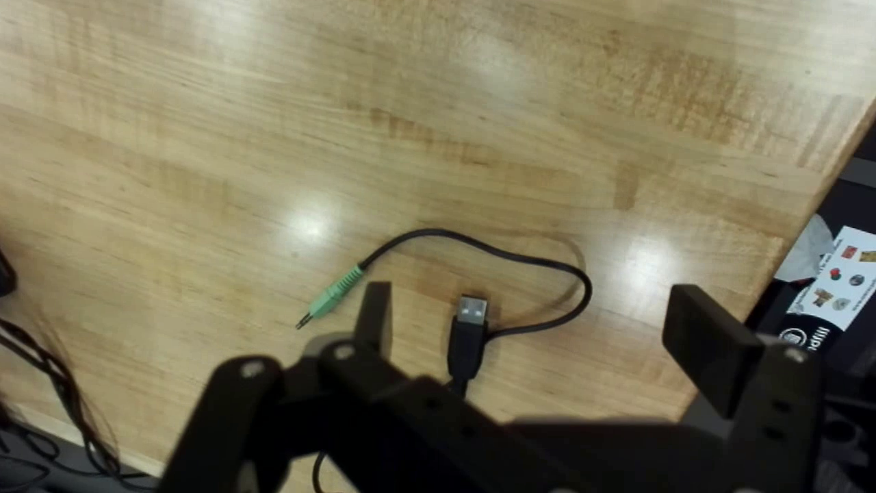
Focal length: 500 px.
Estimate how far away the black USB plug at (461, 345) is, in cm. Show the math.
Actual size ≈ 1.6 cm
Endpoints: (449, 343), (484, 349)
Size in the image = √((484 - 449)² + (349 - 343)²) = 36 px
Depth = focal length · actual size / size in the image = 500 · 1.6 / 36 = 22.2 cm
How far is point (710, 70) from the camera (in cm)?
17.6
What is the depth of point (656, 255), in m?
0.205
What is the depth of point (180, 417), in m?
0.309
